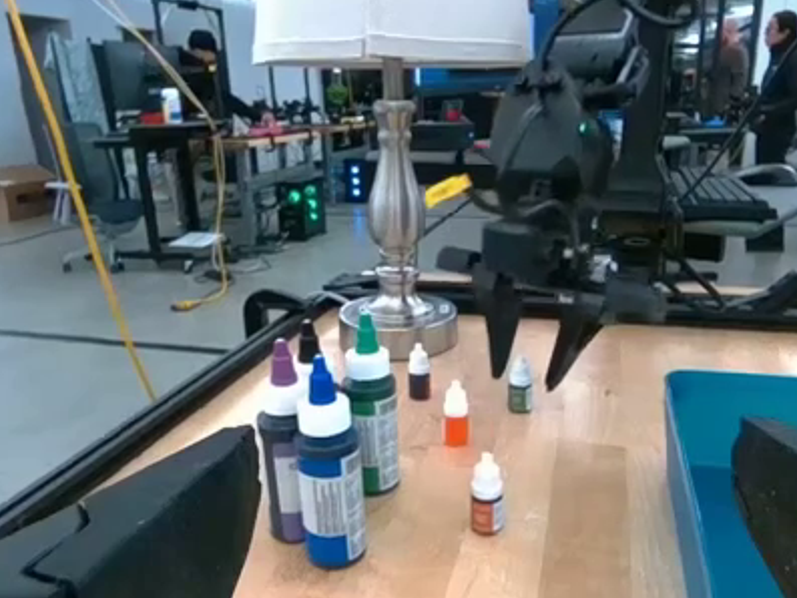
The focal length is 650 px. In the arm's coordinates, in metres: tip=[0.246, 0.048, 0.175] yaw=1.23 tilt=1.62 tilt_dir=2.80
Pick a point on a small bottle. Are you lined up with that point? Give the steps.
Small bottle: pixel (486, 484)
Spot straight below the gripper: below the image
Offset right in the image ≈ 0.020 m
Offset up in the image ≈ 0.238 m
Image right, in the arm's axes = (cos(yaw), sin(yaw)) = (cos(1.23), sin(1.23)) = (0.334, 0.942)
Image up, in the arm's axes = (-sin(yaw), cos(yaw)) = (-0.942, 0.334)
Move = offset right × image right + offset up × image up = 0.020 × (0.334, 0.942) + 0.238 × (-0.942, 0.334) = (-0.218, 0.098) m
Goal = tip + move = (0.246, 0.048) + (-0.218, 0.098) = (0.028, 0.146) m
Length of the move = √((-0.218)² + 0.098²) = 0.239 m
Lined up (within 0.02 m)? 0.239 ≥ 0.02, so no
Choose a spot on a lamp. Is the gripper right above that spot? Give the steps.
Lamp: pixel (356, 13)
Spot straight below the gripper: below the image
Offset right in the image ≈ -0.063 m
Offset up in the image ≈ 0.416 m
Image right, in the arm's axes = (cos(yaw), sin(yaw)) = (cos(1.23), sin(1.23)) = (0.334, 0.942)
Image up, in the arm's axes = (-sin(yaw), cos(yaw)) = (-0.942, 0.334)
Move = offset right × image right + offset up × image up = -0.063 × (0.334, 0.942) + 0.416 × (-0.942, 0.334) = (-0.413, 0.080) m
Goal = tip + move = (0.246, 0.048) + (-0.413, 0.080) = (-0.167, 0.128) m
Length of the move = √((-0.413)² + 0.080²) = 0.421 m
Lined up (within 0.02 m)? 0.421 ≥ 0.02, so no
